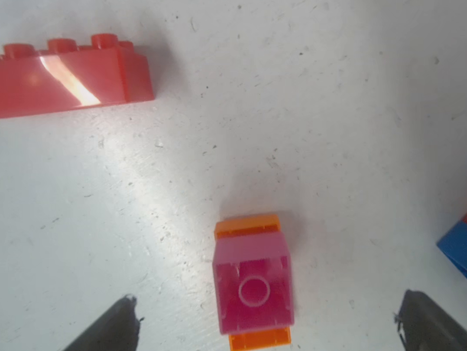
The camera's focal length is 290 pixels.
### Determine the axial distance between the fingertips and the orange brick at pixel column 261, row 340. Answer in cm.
2.4 cm

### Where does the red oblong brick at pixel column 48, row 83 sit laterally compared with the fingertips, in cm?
7.9 cm left

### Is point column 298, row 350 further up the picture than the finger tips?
no

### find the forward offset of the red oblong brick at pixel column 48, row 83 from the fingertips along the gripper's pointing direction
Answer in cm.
4.1 cm

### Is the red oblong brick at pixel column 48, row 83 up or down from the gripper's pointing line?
up

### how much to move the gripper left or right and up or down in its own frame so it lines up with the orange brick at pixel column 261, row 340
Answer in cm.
0.1 cm right, 5.5 cm down

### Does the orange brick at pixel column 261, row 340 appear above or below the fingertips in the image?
below

